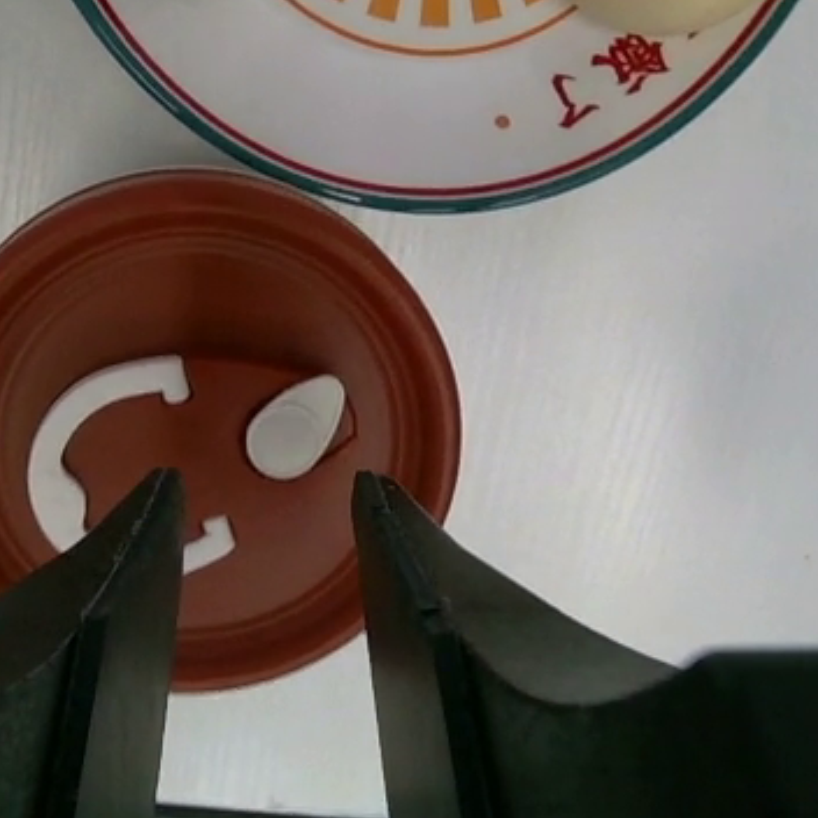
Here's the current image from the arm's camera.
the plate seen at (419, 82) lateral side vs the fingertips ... right
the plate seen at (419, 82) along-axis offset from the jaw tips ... 122 millimeters
